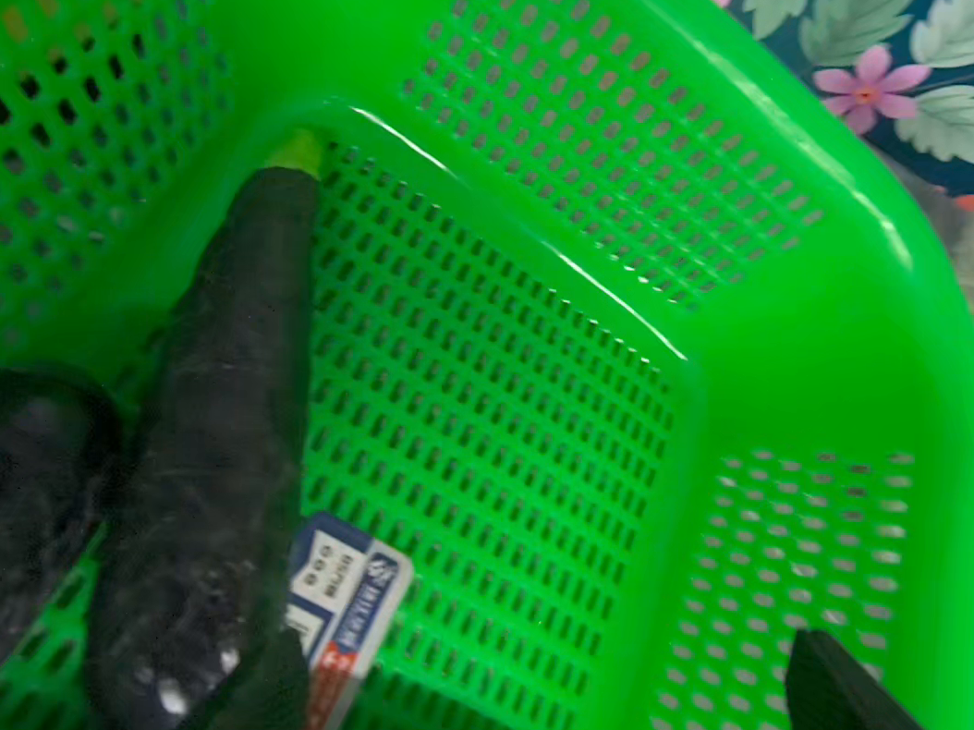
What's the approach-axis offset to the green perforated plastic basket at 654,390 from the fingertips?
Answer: approx. 0.145 metres
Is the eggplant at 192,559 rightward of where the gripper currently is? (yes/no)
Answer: no
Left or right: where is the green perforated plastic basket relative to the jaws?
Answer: right
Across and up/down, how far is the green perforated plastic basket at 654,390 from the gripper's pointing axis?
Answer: 0.038 metres right, then 0.050 metres down
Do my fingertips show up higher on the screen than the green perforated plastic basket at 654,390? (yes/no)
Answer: no
